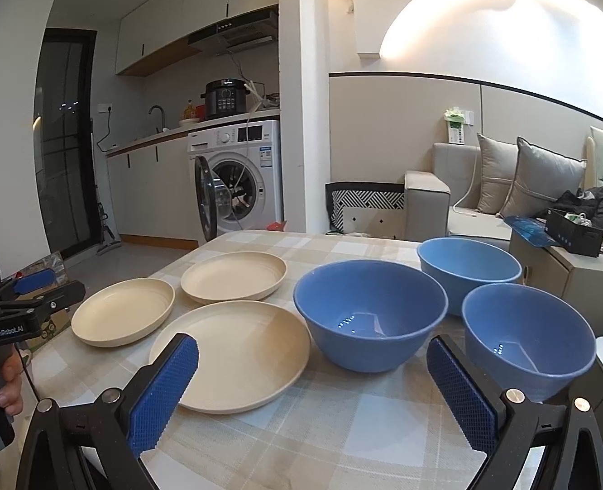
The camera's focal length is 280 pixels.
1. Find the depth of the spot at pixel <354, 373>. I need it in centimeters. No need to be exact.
It's about 28 cm away.
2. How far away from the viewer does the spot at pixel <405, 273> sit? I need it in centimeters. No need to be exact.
Roughly 34 cm.
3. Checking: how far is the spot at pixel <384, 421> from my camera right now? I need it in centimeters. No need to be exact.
I'd say 21 cm.
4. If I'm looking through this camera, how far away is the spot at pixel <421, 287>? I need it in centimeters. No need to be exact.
About 31 cm from the camera.
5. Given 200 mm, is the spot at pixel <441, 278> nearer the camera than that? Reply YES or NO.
NO.
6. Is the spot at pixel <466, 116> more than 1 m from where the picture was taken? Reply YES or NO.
YES.
